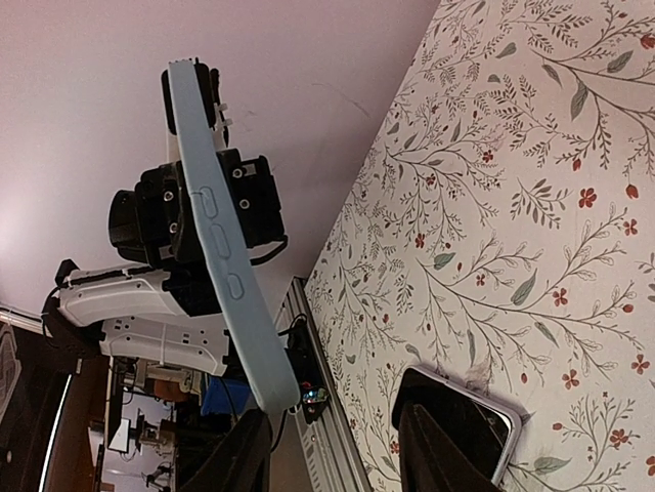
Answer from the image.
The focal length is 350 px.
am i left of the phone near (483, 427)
Yep
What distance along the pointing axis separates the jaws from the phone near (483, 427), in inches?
About 3.5 in
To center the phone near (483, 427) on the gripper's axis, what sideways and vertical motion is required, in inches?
Right by 4.9 in, then down by 5.8 in
